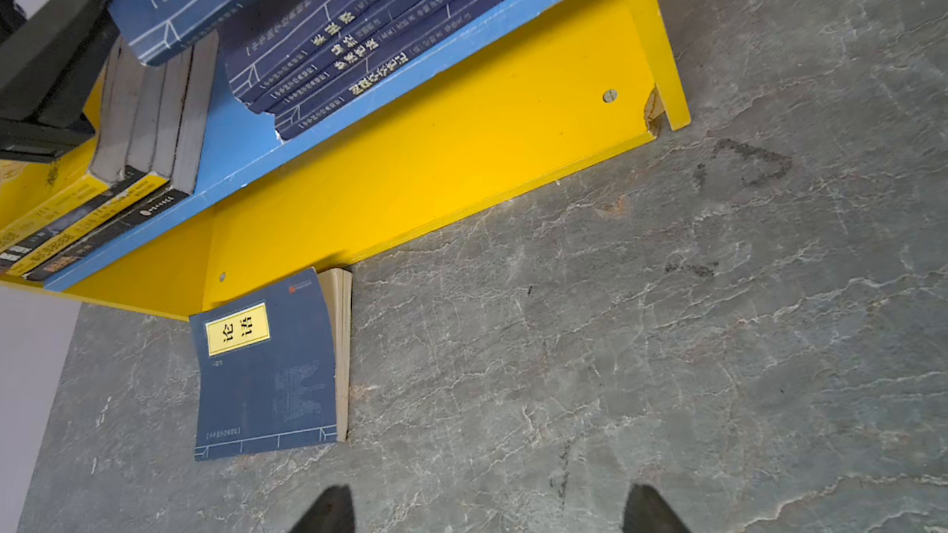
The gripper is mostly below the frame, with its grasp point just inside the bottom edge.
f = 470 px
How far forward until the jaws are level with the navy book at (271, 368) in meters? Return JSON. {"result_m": 0.261}
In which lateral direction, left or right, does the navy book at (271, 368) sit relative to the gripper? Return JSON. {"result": "left"}
